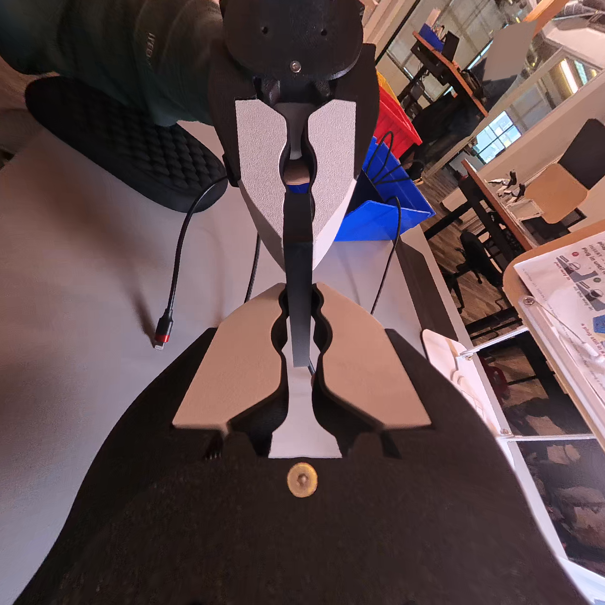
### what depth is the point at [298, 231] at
3 inches

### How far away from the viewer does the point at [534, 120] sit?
178 inches

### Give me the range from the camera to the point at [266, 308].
4 inches

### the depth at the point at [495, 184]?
81 inches

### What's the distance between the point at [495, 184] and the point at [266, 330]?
107 inches

